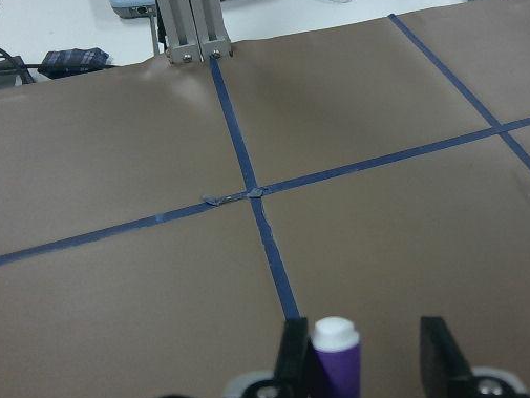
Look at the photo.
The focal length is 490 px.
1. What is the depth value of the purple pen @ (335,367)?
0.143 metres
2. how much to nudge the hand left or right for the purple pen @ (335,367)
left 0.010 metres
